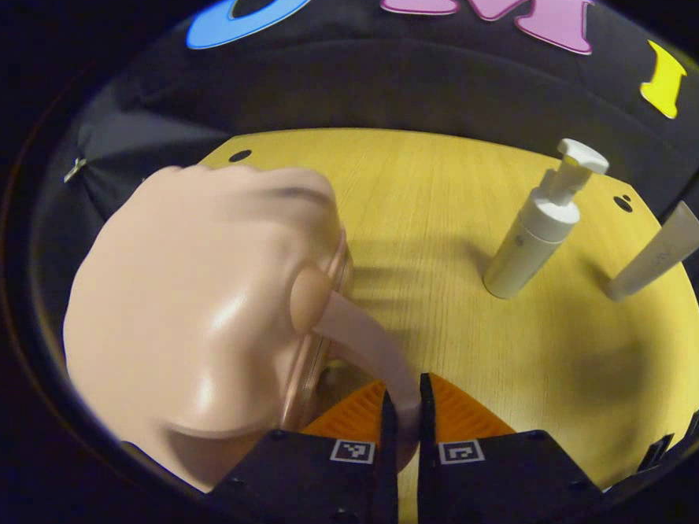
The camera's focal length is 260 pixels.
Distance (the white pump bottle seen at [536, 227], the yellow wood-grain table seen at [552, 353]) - 6.2 inches
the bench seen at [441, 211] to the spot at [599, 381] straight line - 12.9 inches
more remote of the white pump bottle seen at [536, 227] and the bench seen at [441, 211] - The bench
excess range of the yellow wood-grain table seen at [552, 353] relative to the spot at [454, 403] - 3.4 inches
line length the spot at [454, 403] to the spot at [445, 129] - 21.7 inches
